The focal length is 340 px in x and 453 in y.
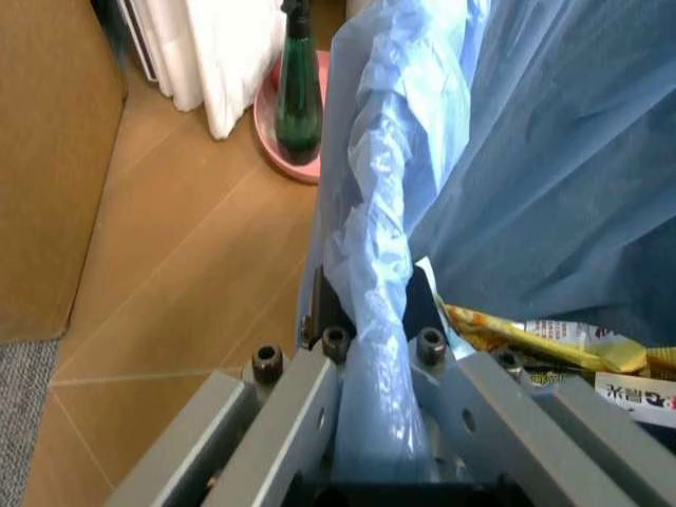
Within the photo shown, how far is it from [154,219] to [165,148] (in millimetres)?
98

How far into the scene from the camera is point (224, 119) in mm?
533

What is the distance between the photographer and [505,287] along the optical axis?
220 mm

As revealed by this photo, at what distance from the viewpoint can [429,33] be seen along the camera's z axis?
0.349 feet

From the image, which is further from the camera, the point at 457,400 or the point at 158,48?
the point at 158,48

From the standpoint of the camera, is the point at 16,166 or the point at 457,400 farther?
the point at 16,166

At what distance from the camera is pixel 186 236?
490 mm

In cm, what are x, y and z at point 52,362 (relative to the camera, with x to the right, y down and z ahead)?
(-35.0, 9.8, 41.7)

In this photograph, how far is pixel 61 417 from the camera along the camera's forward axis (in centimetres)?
39.7

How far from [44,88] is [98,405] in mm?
281

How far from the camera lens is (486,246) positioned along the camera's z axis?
21.6 centimetres

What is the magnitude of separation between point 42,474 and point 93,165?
0.966ft

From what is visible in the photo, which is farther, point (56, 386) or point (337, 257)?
point (56, 386)

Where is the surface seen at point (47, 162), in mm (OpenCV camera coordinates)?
(-334, -81, 390)

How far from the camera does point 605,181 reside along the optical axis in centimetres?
17.5

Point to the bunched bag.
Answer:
(370, 275)

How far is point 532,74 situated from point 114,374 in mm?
481

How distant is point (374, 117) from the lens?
10.2 centimetres
